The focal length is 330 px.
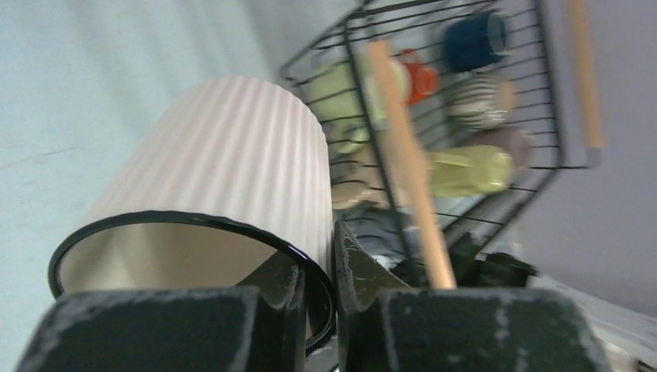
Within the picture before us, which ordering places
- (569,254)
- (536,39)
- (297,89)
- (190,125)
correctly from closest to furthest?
1. (190,125)
2. (297,89)
3. (536,39)
4. (569,254)

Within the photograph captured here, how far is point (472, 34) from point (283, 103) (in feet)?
1.71

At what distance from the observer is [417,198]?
0.28m

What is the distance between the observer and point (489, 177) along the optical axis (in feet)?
1.55

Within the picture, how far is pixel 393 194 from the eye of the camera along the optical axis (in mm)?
328

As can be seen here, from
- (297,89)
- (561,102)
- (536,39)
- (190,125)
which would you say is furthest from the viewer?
(561,102)

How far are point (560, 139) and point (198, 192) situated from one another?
662 millimetres

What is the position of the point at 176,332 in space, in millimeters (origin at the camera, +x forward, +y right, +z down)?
(31, -15, 14)

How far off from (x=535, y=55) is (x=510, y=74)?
1.97 inches

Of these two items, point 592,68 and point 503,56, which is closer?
point 503,56

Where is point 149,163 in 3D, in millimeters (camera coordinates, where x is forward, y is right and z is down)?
(97, -53, -7)

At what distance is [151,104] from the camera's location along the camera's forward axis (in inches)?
13.17

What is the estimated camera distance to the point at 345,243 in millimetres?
108

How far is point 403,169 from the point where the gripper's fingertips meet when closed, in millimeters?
146

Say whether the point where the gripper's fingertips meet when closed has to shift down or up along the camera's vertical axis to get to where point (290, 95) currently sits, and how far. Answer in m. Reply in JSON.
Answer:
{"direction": "up", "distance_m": 0.057}

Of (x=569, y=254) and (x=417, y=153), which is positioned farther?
(x=569, y=254)

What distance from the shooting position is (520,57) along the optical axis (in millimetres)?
615

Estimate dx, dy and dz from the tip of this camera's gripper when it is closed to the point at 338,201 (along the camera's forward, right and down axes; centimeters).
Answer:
(24.5, 1.2, -0.1)

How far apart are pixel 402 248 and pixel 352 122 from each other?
148 mm

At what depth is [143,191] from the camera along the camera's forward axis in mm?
87

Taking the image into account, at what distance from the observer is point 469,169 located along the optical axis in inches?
19.03

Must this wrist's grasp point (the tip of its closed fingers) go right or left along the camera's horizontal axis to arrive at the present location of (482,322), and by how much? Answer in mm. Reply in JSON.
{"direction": "right", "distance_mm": 16}

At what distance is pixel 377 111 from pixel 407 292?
29.2 centimetres

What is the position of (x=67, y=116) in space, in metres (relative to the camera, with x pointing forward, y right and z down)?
(0.295, -0.235, -0.063)

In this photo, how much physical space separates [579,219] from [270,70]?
2.323 ft

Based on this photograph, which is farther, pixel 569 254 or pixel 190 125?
pixel 569 254

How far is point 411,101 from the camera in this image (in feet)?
1.62
